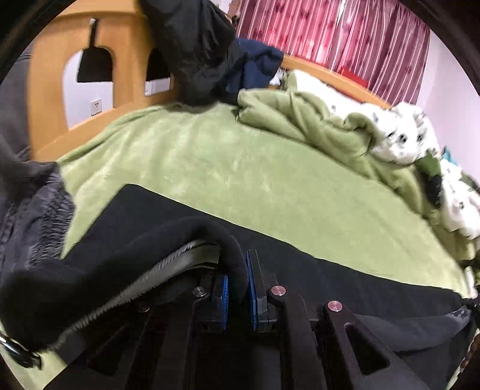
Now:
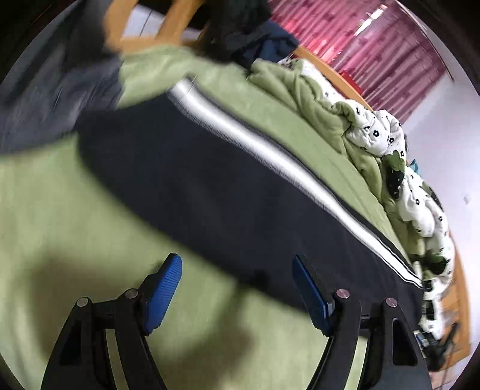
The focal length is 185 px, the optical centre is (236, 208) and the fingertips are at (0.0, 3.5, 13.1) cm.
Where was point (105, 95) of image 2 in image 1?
[51, 237]
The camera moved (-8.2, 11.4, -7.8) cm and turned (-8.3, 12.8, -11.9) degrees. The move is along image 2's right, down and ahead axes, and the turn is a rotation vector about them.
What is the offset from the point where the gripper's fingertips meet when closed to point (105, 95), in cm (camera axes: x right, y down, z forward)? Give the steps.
Same point in image 1: (51, 237)
Lens distortion: too large to triangulate
Depth ≈ 16.4 cm
Right of the camera ≈ -17.4 cm
Down from the camera ≈ -14.9 cm
Offset = (right, down, depth) - fingertips = (-17.4, -14.9, 16.4) - (0.0, 3.5, 13.1) = (-17.4, -18.4, 3.3) cm
Between the fingers? no
